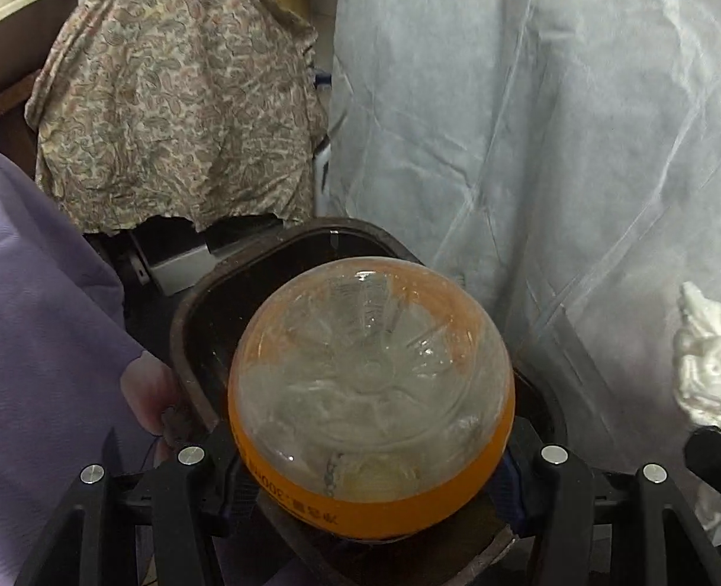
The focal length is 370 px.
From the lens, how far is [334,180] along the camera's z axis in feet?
2.04

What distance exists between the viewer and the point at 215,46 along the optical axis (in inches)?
18.77

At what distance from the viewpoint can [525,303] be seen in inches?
11.70

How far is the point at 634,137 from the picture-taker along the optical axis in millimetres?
163

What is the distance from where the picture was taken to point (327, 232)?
1.078ft

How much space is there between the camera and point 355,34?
0.37 metres

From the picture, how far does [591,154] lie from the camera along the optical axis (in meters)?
0.20

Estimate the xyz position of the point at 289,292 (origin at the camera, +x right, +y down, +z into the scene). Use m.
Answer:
(-0.019, 0.000, 0.097)

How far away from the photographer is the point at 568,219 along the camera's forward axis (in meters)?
0.23

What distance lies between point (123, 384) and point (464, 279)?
1.152 ft

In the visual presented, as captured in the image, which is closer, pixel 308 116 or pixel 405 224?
pixel 405 224

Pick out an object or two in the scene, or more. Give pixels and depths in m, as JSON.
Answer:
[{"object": "empty plastic bottle", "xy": [369, 398], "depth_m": 0.074}, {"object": "paisley cloth", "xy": [177, 95], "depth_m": 0.495}, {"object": "open dark trash bin", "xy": [195, 332], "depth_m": 0.273}, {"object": "large white sheet", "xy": [579, 119], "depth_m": 0.192}]

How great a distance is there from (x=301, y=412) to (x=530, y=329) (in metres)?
0.27

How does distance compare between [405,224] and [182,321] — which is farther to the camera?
[405,224]

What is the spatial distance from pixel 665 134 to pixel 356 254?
278mm

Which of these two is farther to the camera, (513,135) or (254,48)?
(254,48)

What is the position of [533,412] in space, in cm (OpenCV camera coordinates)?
(13.1, 9.2, 24.5)

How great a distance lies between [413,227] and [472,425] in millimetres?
385
